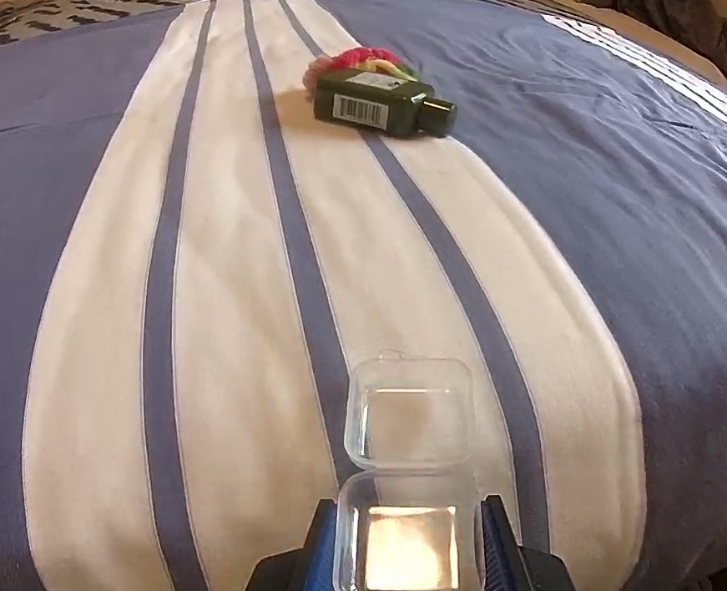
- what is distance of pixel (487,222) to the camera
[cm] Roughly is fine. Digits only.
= 21
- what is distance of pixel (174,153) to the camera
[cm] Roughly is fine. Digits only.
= 26
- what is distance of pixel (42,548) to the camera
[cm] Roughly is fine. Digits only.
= 11
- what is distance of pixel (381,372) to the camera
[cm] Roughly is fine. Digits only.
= 15
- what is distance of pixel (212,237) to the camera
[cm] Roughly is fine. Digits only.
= 20
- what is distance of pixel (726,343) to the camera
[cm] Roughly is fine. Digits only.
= 17
